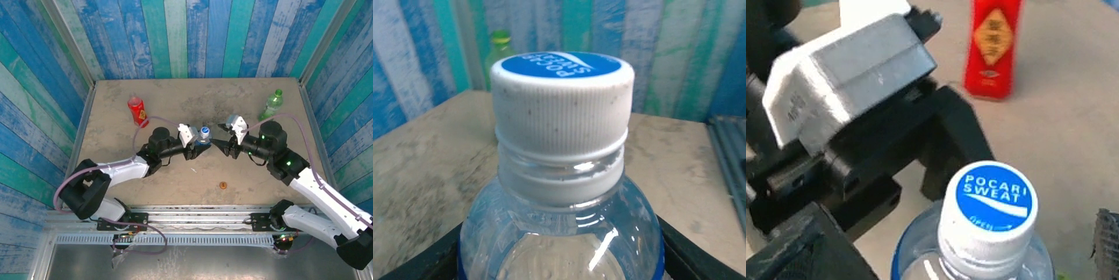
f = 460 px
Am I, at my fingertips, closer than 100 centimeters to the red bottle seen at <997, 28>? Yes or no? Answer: yes
